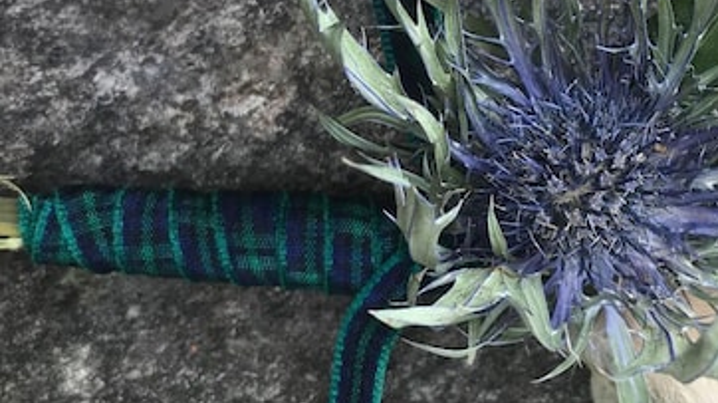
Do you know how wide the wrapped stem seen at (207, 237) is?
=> Roughly 0.9 cm.
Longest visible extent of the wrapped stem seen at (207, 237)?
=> Roughly 4.1 cm.
